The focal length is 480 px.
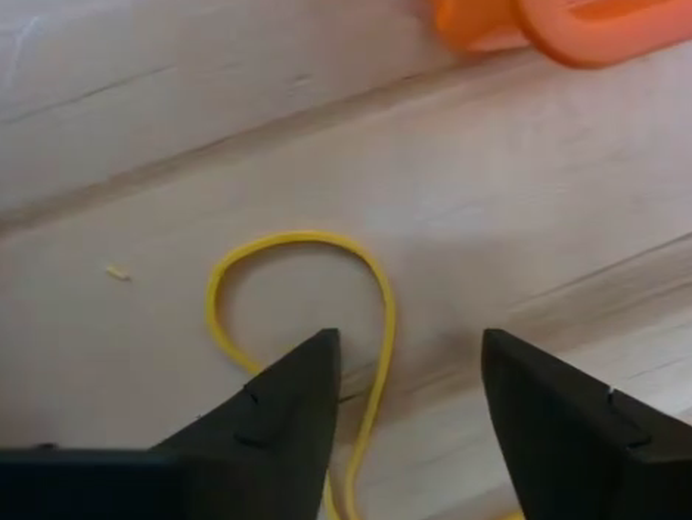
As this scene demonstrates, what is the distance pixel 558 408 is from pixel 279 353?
60 mm

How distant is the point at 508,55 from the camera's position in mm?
101

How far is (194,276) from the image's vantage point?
0.337ft

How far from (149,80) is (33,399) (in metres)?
0.071

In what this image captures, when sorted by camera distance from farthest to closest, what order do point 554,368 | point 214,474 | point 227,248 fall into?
point 227,248, point 554,368, point 214,474

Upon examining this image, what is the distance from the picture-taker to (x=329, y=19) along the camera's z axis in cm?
9.5

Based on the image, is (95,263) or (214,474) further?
(95,263)

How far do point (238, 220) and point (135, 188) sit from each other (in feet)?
0.069

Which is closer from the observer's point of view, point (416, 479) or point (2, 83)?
point (2, 83)

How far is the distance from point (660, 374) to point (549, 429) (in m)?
0.070

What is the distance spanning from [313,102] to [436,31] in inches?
1.16

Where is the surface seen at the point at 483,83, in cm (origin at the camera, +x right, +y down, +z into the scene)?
(3.0, -3.8, 10.2)

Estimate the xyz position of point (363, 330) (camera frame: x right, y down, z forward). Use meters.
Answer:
(0.004, 0.016, 0.109)

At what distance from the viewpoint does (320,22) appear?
9.5 centimetres

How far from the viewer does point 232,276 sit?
0.103 meters

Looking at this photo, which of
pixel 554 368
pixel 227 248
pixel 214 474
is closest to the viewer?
pixel 214 474

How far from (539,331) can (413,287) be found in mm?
34

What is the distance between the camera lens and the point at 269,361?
0.108m

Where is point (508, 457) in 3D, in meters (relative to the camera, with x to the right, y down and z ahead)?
(0.032, 0.038, 0.091)

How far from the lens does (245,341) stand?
10.7 cm

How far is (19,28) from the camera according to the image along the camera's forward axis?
3.54 inches

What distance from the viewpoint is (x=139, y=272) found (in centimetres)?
10.1
